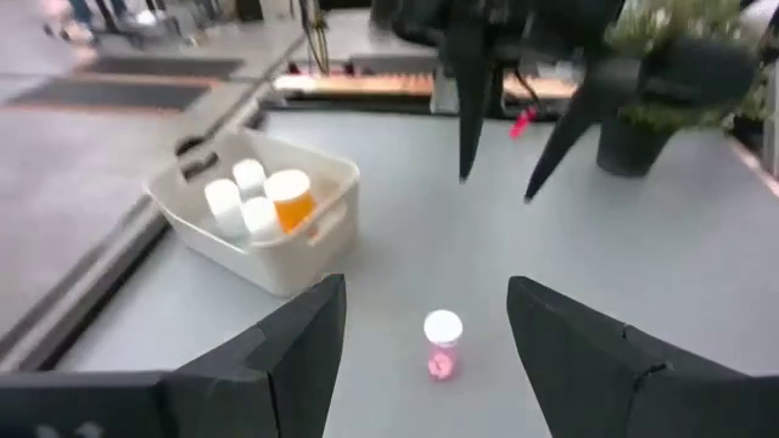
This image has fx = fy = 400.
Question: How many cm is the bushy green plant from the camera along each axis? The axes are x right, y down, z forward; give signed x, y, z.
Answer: [25.1, -19.4, 37.3]

